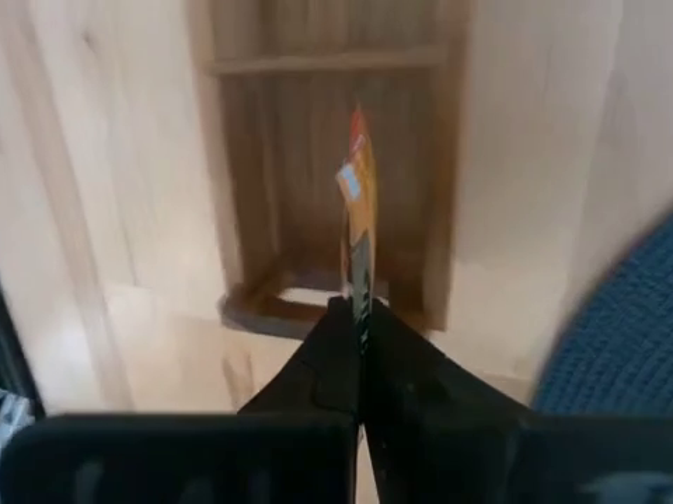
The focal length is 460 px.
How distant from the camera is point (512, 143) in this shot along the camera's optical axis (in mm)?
164

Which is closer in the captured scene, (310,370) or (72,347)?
(310,370)

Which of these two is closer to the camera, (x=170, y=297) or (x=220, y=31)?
(x=220, y=31)

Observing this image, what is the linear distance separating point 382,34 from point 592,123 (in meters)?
0.08

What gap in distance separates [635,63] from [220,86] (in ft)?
0.48

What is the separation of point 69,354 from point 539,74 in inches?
12.20

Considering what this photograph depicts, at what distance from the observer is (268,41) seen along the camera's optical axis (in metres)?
0.17

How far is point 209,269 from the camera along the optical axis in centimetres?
22.6

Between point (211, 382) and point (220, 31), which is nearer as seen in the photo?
point (220, 31)

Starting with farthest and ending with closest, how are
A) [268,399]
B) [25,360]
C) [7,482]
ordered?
[25,360]
[268,399]
[7,482]

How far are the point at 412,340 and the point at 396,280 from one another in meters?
0.12

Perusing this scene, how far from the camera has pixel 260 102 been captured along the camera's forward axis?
0.603ft

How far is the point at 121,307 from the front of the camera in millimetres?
258

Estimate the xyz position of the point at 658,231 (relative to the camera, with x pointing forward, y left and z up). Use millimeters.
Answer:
(162, -109, 7)

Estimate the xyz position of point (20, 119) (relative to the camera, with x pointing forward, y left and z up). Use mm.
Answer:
(223, 165, 69)

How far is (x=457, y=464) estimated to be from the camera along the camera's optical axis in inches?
1.87

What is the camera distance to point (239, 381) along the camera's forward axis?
25.3cm

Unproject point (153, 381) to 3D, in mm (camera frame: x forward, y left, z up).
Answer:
(276, 115, -81)

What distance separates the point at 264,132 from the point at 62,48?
0.351 feet

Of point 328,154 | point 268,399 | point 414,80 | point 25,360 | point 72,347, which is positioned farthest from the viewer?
point 25,360

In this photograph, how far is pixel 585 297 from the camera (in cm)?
17.9

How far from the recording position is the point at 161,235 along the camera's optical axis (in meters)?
0.23

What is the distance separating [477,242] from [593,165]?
47 mm
